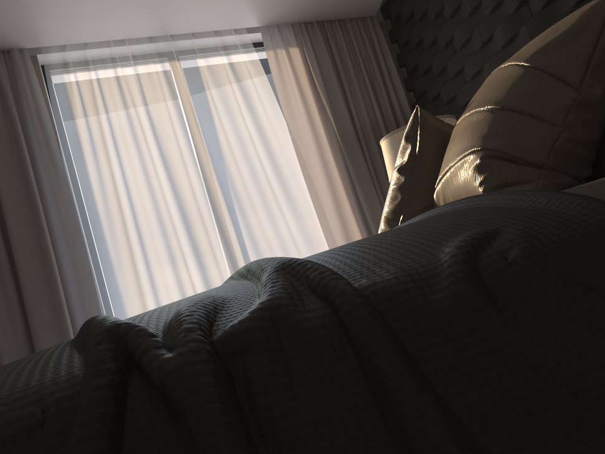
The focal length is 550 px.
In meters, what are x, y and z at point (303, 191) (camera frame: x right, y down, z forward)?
(0.01, -0.25, 3.88)

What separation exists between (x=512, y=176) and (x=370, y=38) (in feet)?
11.4

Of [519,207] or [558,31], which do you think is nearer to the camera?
[519,207]

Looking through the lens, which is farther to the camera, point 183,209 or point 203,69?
point 203,69

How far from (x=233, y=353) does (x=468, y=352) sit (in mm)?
157

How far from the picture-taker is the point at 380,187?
3.96 m

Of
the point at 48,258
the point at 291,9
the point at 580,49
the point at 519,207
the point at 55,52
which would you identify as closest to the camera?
the point at 519,207

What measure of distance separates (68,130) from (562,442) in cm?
365

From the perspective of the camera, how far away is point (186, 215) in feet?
11.8

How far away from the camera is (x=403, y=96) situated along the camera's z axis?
165 inches

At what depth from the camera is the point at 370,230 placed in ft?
12.5

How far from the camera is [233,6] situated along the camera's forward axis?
12.0 ft

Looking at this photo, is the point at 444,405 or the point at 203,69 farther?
the point at 203,69

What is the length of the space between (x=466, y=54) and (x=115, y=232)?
237cm

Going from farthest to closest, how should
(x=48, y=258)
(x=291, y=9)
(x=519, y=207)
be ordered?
(x=291, y=9) > (x=48, y=258) > (x=519, y=207)

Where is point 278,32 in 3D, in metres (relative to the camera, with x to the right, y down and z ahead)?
(-0.17, -1.44, 4.08)

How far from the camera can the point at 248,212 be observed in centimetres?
372

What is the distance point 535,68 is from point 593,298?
94 cm

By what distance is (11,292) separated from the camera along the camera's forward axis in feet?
10.5

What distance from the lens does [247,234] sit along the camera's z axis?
12.3 feet

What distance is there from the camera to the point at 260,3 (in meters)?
3.69

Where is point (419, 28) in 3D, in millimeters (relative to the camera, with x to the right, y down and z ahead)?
(793, -1347, 3639)

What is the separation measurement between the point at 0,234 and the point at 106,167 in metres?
0.68
